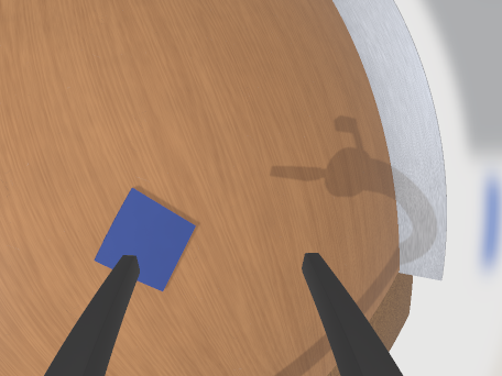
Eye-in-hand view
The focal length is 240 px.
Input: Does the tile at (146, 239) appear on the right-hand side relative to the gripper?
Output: Nope
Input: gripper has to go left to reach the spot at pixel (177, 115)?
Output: Yep
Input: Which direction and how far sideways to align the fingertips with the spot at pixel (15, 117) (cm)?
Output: Left by 20.3 cm
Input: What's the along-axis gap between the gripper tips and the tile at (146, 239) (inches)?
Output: 4.6 in
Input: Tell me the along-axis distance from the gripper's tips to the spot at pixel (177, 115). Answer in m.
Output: 0.193 m
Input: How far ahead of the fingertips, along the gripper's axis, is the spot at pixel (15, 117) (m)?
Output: 0.105 m
